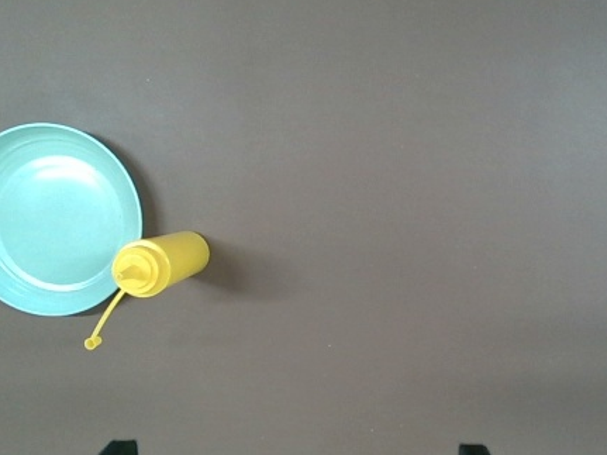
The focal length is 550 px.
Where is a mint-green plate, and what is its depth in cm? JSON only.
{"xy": [45, 199], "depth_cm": 57.5}
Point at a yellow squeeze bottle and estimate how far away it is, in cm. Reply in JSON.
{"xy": [148, 265], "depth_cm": 43.2}
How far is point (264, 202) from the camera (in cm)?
57.5
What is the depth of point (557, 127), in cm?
56.0
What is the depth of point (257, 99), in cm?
56.4
